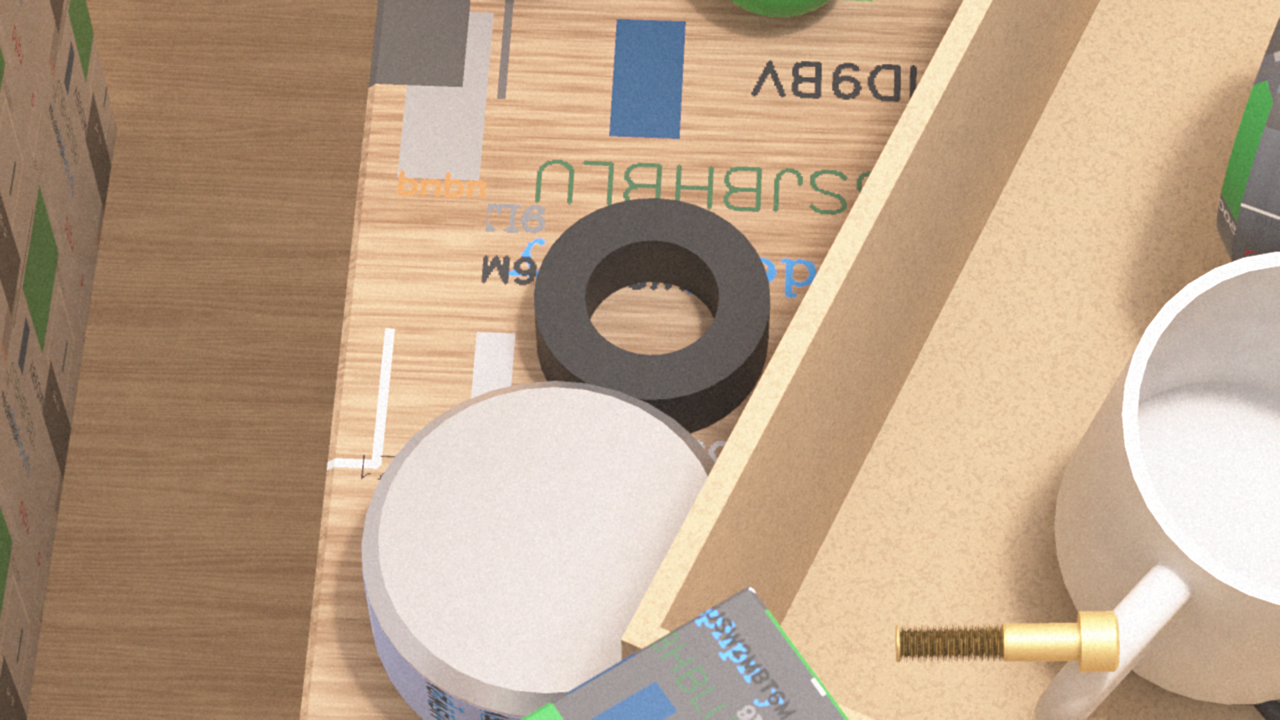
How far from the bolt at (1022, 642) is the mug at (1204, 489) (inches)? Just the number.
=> 4.2
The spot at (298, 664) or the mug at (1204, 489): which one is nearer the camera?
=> mug at (1204, 489)
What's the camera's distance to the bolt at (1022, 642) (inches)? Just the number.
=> 27.7
